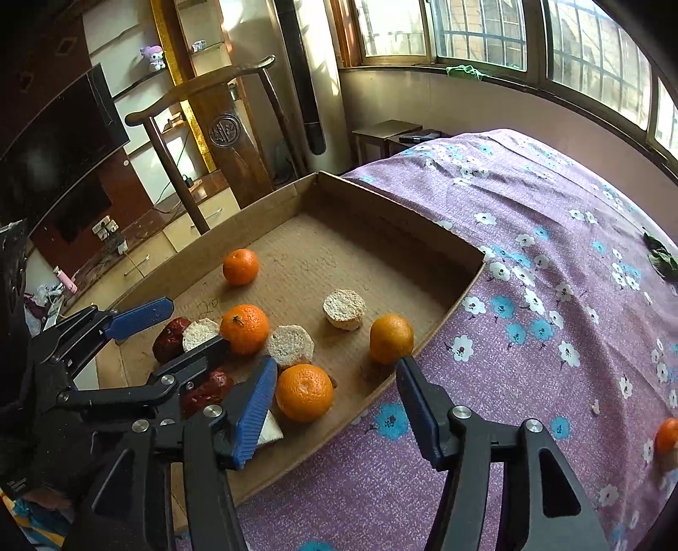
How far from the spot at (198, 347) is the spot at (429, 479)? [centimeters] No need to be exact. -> 16
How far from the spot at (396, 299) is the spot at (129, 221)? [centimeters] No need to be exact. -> 209
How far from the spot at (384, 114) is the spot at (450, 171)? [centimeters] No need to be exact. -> 150
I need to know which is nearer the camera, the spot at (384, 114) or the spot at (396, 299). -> spot at (396, 299)
